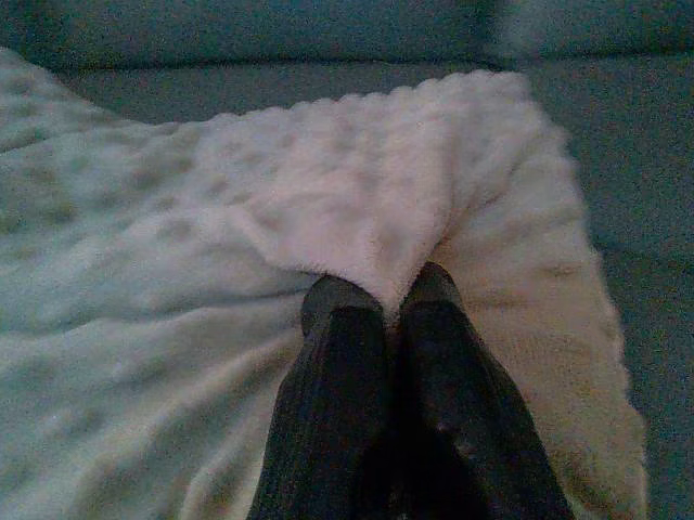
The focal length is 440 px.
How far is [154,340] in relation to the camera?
3.73 inches

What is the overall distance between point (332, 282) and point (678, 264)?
8.78 inches

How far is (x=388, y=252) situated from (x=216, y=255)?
0.045m

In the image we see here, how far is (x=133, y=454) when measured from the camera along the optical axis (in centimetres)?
8.1

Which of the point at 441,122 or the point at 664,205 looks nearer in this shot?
the point at 441,122

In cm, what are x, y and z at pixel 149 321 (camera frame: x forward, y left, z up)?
(9.9, 4.5, -1.5)

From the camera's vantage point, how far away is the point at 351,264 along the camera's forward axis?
3.46 inches

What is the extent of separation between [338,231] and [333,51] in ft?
1.377

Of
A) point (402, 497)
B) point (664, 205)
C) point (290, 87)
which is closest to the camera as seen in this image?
point (402, 497)

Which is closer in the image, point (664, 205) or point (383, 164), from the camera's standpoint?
point (383, 164)

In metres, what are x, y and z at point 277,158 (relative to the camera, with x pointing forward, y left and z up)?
(0.150, 0.024, 0.034)

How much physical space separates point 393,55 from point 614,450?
0.453 metres

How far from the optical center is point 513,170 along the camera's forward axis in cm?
13.6

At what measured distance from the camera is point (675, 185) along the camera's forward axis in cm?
26.7

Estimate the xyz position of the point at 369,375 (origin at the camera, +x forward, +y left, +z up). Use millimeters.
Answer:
(63, -3, -17)

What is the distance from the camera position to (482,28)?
44.1 cm

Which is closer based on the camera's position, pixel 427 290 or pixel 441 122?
pixel 427 290

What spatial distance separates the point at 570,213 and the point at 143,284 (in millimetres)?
117

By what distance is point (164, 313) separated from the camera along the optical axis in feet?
0.332

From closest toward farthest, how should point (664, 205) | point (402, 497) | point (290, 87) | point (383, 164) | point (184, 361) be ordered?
point (402, 497) → point (184, 361) → point (383, 164) → point (664, 205) → point (290, 87)

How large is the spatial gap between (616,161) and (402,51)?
0.835 ft

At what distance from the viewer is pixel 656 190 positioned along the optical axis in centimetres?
26.7

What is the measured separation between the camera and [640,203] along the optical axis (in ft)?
0.857
